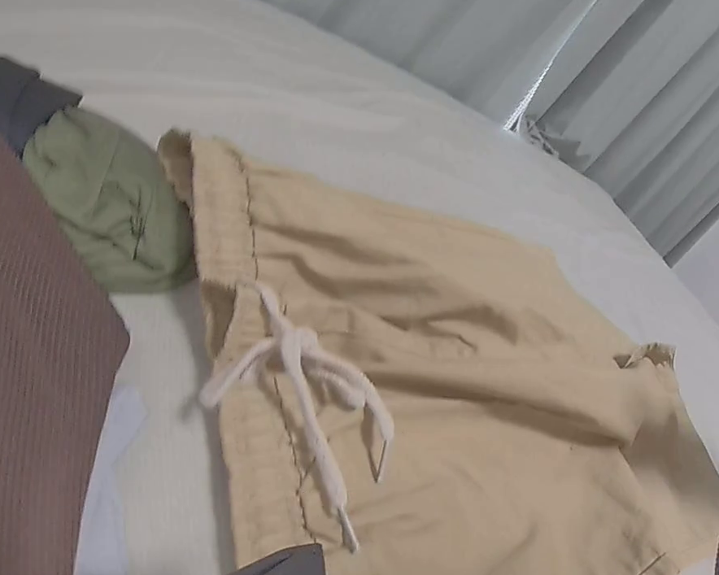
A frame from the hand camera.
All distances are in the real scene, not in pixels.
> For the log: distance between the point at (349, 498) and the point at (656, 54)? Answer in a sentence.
The vector from the point at (349, 498) to the point at (656, 54) has a length of 62.8 inches.
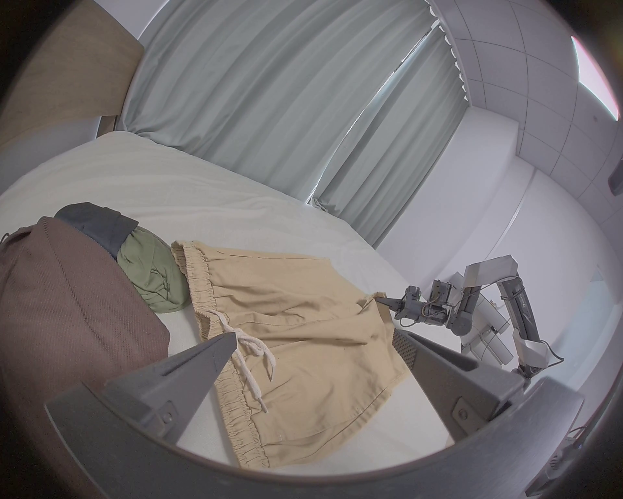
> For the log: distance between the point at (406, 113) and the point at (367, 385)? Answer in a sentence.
The vector from the point at (406, 113) to the point at (367, 385) has a length of 75.2 inches.
